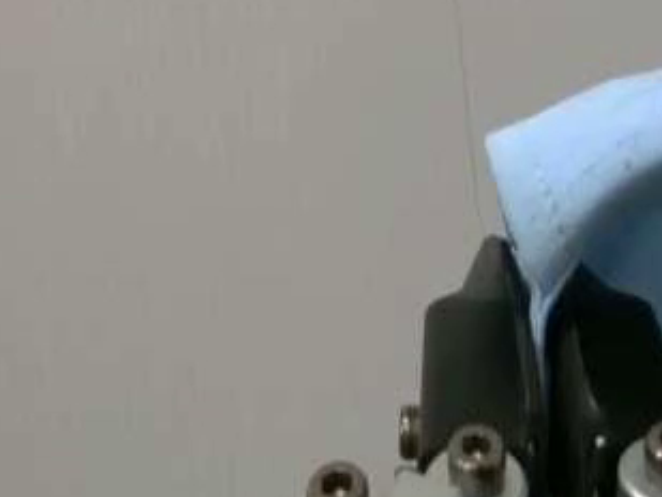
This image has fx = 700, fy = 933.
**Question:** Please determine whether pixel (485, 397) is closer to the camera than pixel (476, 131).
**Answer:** yes

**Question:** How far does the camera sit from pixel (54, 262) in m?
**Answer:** around 0.450 meters

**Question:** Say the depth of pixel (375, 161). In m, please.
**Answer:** around 0.429 meters

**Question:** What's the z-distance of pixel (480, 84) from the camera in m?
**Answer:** around 0.419 meters

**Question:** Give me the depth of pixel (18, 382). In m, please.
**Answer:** around 0.459 meters

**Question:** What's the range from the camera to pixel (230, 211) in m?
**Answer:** around 0.439 meters

